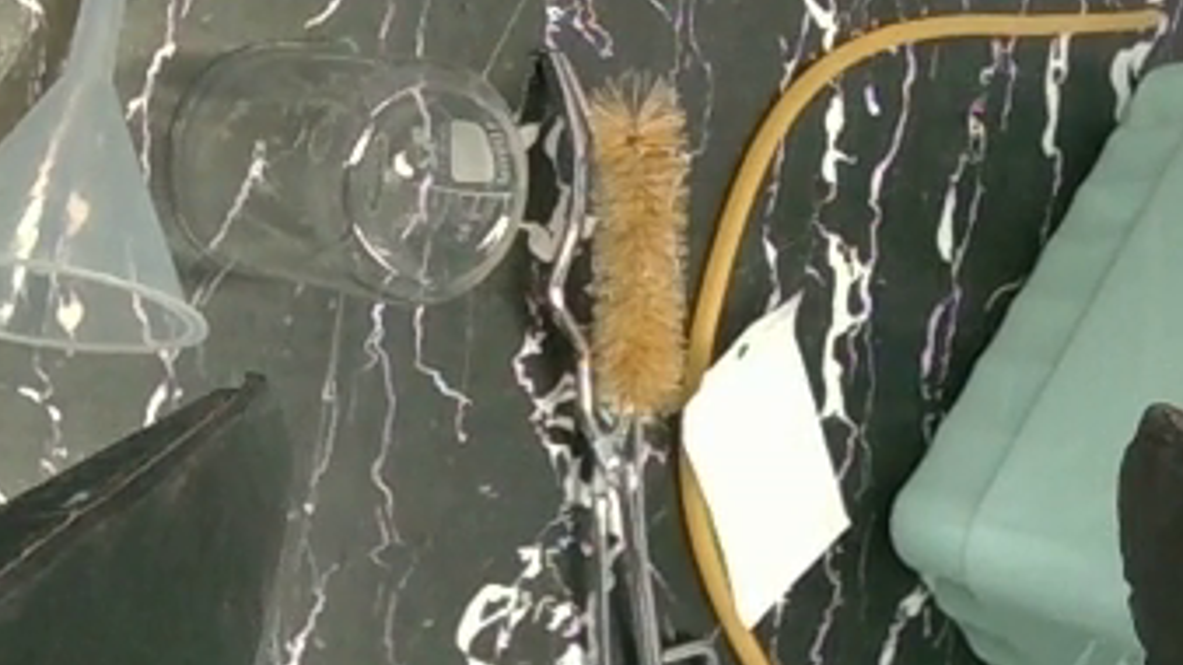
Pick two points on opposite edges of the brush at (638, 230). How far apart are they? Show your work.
Physical size ≈ 9.5 cm
Edges: (636, 78), (641, 418)
Size in the image = √((641 − 636)² + (418 − 78)²) = 340 px
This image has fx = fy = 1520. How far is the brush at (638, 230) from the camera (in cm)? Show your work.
Distance = focal length × physical size ÷ size in the image = 1520 × 9.5 ÷ 340 = 42.5 cm
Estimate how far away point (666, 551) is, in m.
0.471
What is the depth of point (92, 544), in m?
0.104
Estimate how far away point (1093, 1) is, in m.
0.607
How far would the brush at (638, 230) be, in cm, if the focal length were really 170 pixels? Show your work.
Distance = focal length × physical size ÷ size in the image = 170 × 9.5 ÷ 340 = 4.8 cm
